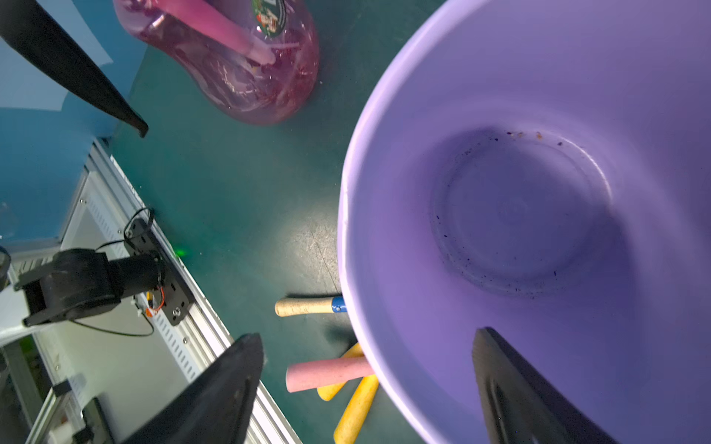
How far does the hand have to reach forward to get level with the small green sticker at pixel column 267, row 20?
19.7 centimetres
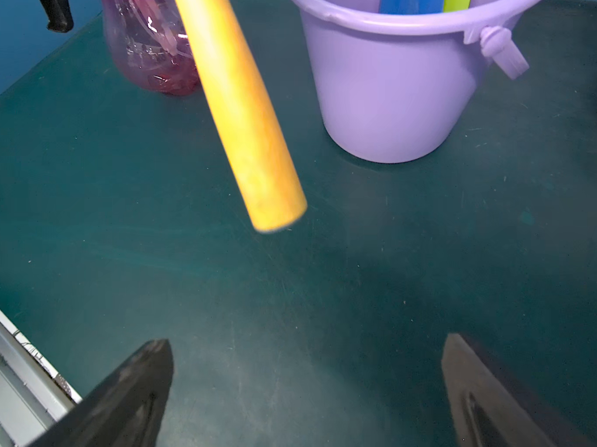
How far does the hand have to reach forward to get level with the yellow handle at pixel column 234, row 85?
6.1 centimetres
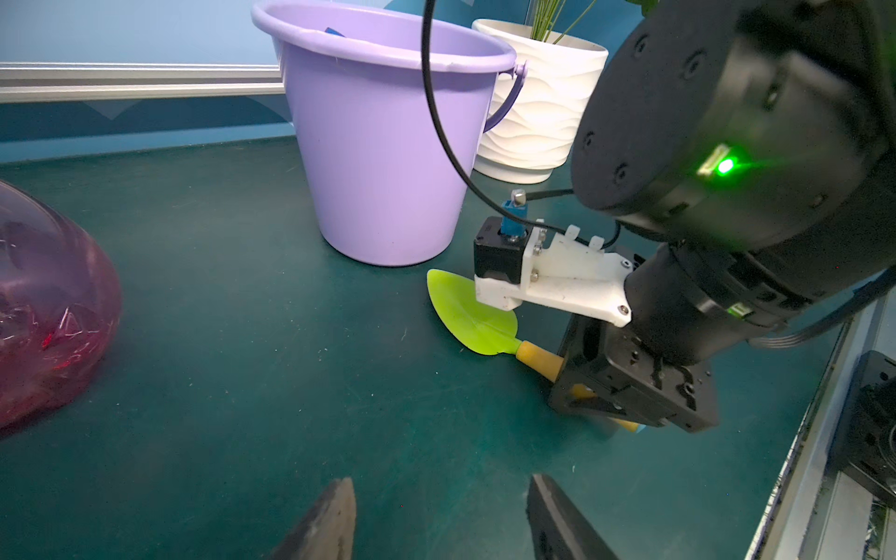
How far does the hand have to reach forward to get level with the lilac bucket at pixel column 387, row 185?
20.7 centimetres
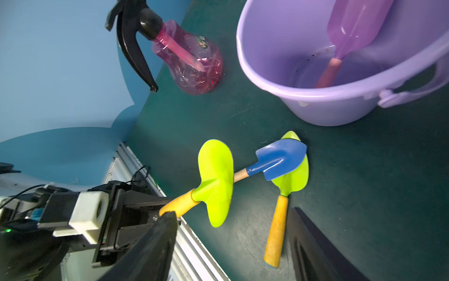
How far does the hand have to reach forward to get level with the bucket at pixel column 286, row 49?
27.0 centimetres
